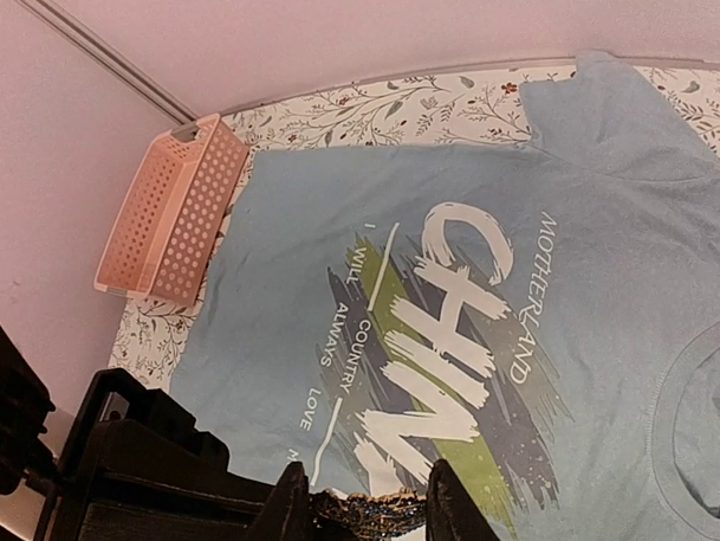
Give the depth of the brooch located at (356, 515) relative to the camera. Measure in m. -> 0.092 metres.
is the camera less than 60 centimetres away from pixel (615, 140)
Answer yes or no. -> Yes.
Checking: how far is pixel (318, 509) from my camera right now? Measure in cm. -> 9.2 centimetres.
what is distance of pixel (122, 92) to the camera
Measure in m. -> 0.641 metres.
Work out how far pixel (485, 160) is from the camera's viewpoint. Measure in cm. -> 39.5 centimetres.
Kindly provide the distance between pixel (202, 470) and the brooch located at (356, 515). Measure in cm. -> 4.6 centimetres.
